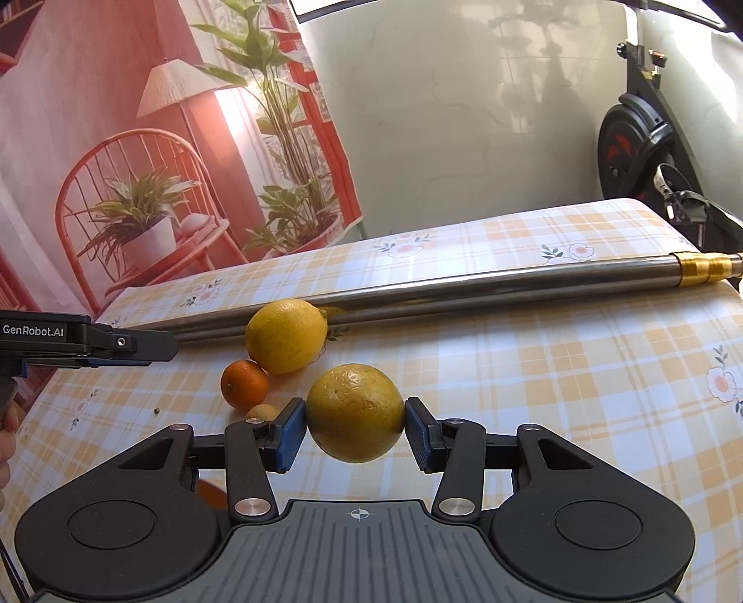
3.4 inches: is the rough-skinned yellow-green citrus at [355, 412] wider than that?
no
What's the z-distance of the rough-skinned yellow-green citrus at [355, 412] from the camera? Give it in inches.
4.7 inches
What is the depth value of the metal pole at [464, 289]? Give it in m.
0.252 metres
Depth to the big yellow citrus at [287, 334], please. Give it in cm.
24.5 centimetres
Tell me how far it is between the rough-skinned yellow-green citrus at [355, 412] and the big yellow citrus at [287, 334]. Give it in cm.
13.7 centimetres
